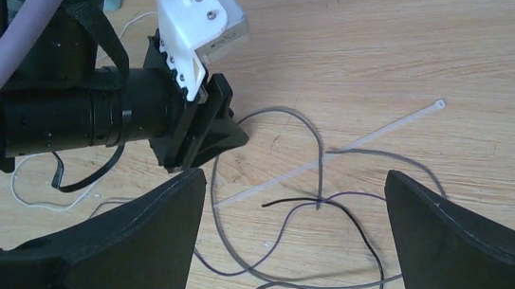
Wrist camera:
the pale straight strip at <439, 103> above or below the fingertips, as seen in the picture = above
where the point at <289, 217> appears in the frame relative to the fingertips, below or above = below
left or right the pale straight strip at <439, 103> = right
